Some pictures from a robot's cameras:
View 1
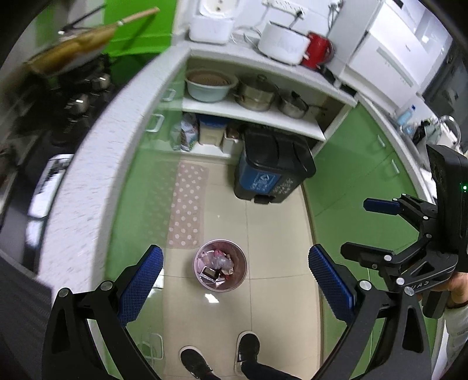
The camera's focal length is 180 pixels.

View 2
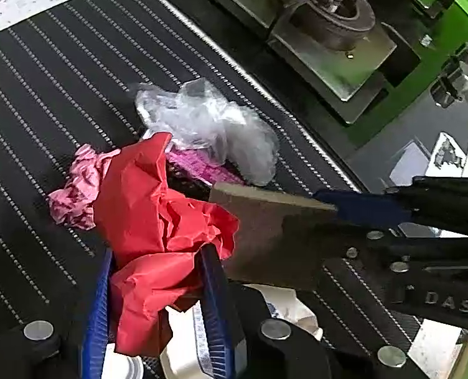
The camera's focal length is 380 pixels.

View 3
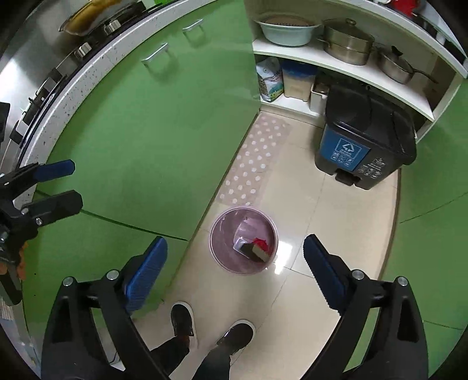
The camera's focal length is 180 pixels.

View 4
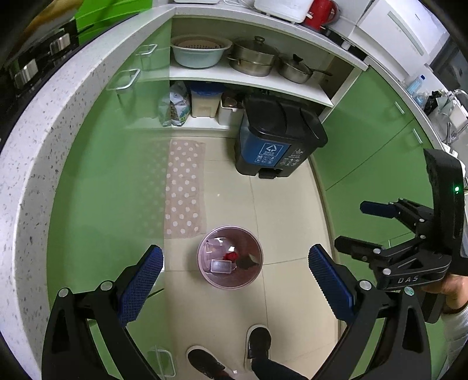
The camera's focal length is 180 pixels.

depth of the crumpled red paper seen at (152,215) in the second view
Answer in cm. 11.0
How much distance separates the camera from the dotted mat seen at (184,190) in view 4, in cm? 89.8
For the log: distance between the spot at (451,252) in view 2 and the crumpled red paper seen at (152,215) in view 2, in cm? 12.7
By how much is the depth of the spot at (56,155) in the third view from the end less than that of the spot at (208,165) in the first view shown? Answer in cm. 98.8
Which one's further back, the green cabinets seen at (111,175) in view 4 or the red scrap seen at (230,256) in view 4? red scrap
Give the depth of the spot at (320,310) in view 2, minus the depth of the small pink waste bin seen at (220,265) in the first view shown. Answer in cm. -52.3
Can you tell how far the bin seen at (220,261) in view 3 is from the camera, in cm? 52.4
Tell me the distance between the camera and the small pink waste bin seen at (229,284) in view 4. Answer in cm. 57.6
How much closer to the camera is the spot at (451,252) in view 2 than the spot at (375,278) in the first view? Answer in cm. 42.2
